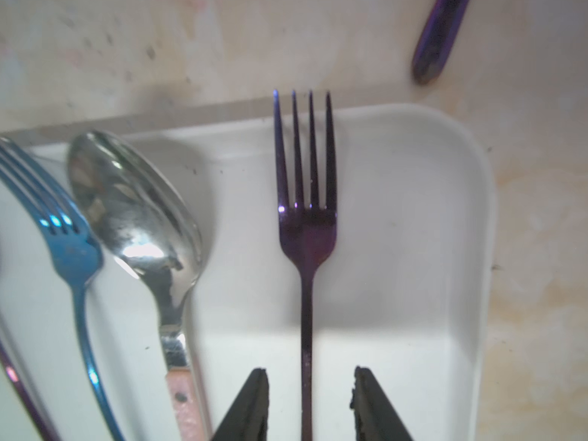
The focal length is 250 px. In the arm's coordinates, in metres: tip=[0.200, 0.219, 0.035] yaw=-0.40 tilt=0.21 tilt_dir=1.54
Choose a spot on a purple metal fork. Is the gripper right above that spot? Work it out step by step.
Purple metal fork: at (307, 239)
Spot straight below the gripper: (321, 327)
Gap right in the image ≈ -0.005 m
Gap up in the image ≈ 0.041 m
Image right, in the arm's axes = (cos(yaw), sin(yaw)) = (cos(-0.40), sin(-0.40)) = (0.921, -0.389)
Image up, in the arm's axes = (-sin(yaw), cos(yaw)) = (0.389, 0.921)
Move = gap right * image right + gap up * image up = -0.005 * (0.921, -0.389) + 0.041 * (0.389, 0.921) = (0.011, 0.040) m
New position = tip + move = (0.200, 0.219) + (0.011, 0.040) = (0.211, 0.259) m
Length of the move = sqrt(0.011^2 + 0.040^2) = 0.041 m
Lined up (within 0.02 m)? 0.041 >= 0.02, so no
